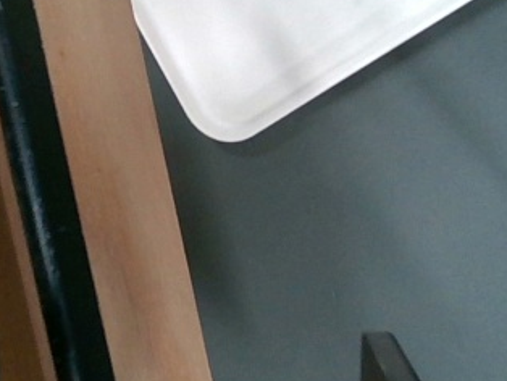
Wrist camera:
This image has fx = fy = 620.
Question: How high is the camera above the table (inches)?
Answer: 14.4

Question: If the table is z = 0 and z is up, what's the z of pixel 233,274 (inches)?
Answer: 0.0

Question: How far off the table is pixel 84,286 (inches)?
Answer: 10.3

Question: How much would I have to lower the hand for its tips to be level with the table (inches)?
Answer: 9.5

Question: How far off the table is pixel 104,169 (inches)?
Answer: 7.8

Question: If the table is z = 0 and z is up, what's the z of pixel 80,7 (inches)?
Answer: 7.5

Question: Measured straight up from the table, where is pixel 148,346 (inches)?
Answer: 7.7

